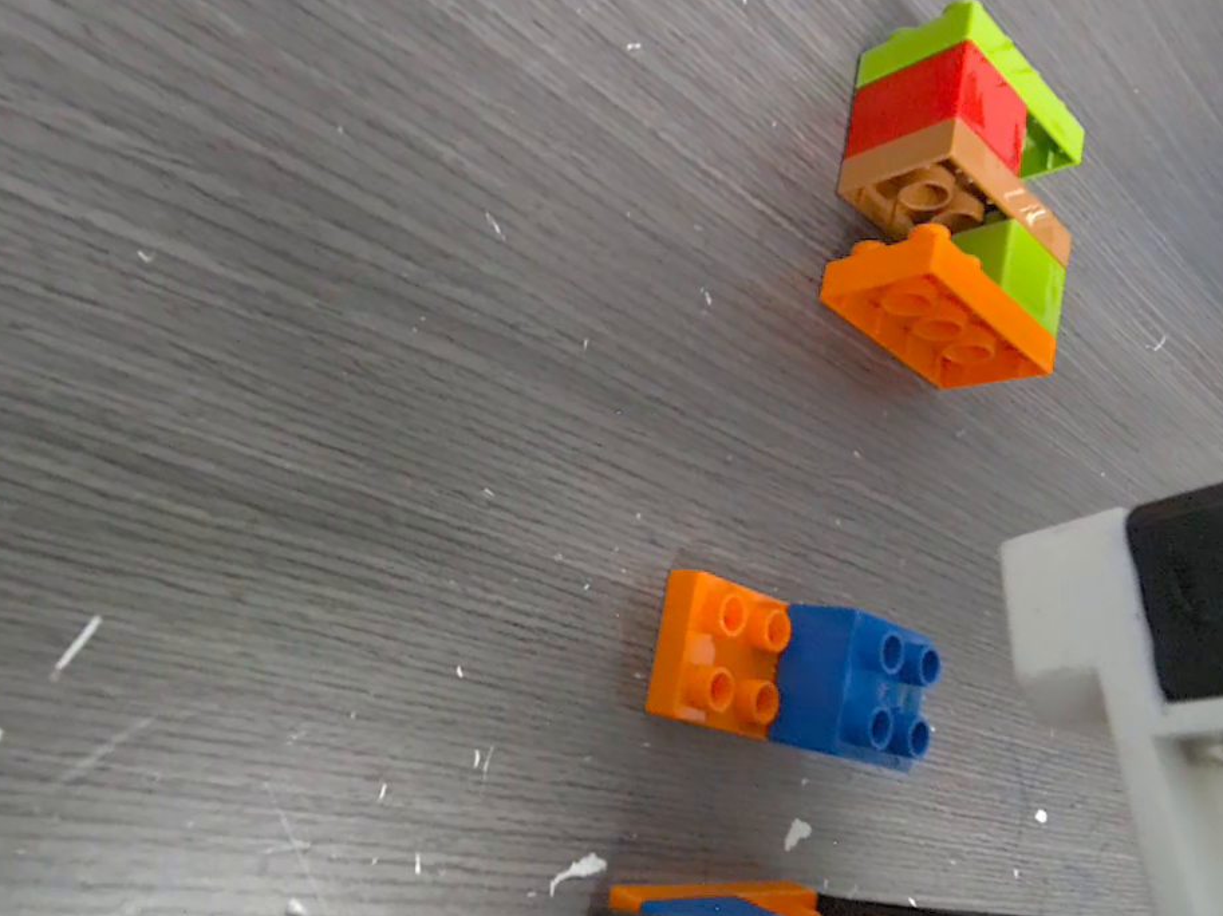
- Does the lego at (855,666) stretch wider than 2 centimeters? Answer yes or no.
- yes
- Q: distance between the block at (721,638) and the lego at (855,666)? I need it in centimetres. No need to be exact.
- 3 centimeters
